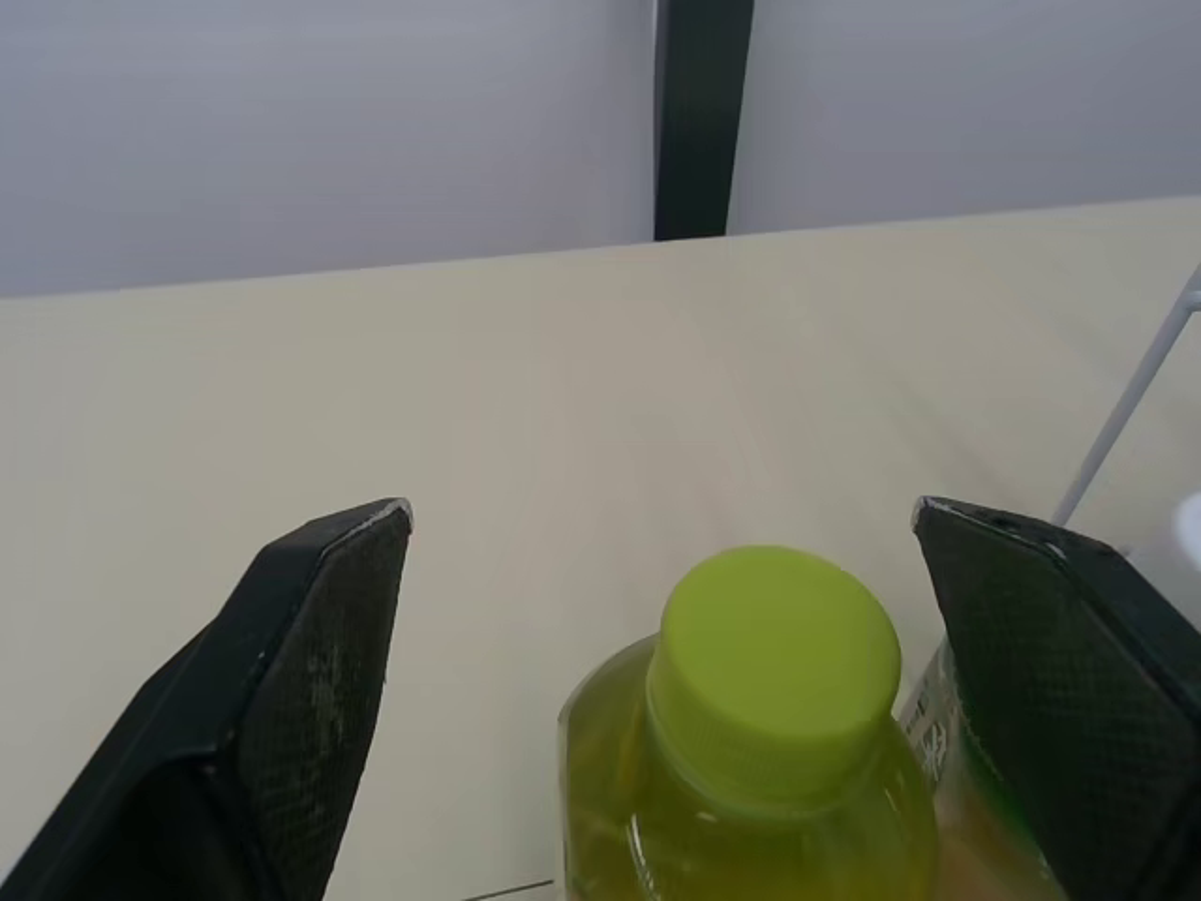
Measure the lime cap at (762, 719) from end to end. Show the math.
Real size: about 3.2 cm
Opposite edges: (739, 808), (805, 555)
Apparent size = sqrt((805 - 739)^2 + (808 - 555)^2) = 261 px
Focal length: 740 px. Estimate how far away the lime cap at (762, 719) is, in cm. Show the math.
Depth = focal length * real size / apparent size = 740 * 3.2 / 261 = 9.1 cm
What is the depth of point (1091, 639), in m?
0.067
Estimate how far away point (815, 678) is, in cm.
8.4
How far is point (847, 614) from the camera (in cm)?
8.9
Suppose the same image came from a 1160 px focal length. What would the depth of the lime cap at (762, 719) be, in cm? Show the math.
Depth = focal length * real size / apparent size = 1160 * 3.2 / 261 = 14.2 cm
